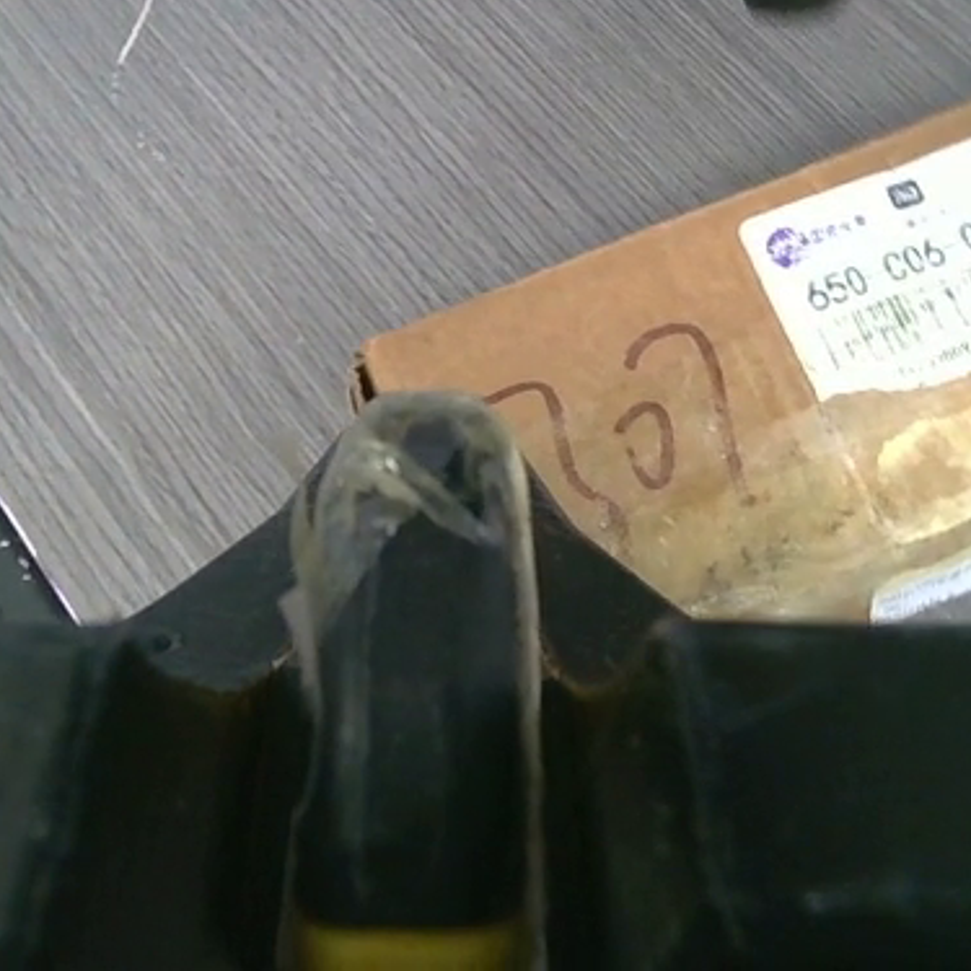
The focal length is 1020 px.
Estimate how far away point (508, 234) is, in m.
0.266
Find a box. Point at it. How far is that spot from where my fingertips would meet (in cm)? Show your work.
Where the fingertips would meet: pixel (427, 471), depth: about 14.9 cm
Box: pixel (884, 381), depth: about 18.4 cm
Forward = object depth - fingertip depth = 18.4 - 14.9 = 3.5 cm
Right of the fingertips: about 8.3 cm
Down from the fingertips: about -1.2 cm
Total distance = sqrt(forward^2 + right^2 + down^2) = sqrt(3.5^2 + 8.3^2 + (-1.2)^2) = 9.1 cm
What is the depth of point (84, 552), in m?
0.244
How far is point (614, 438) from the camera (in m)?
0.180
